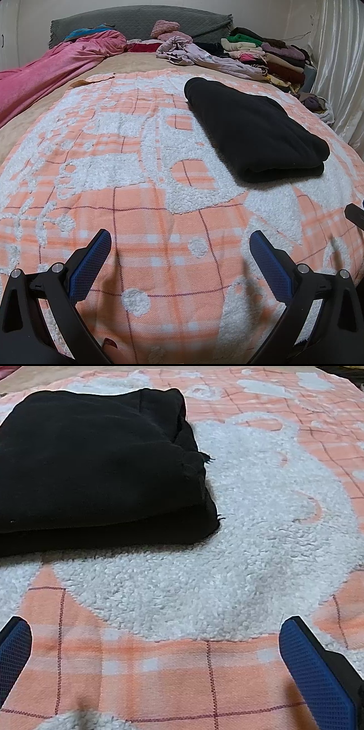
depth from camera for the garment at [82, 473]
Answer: 0.185 meters.
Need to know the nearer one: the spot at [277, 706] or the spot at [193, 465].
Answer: The spot at [277, 706].
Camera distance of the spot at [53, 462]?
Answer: 0.189 meters.
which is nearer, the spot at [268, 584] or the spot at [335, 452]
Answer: The spot at [268, 584].
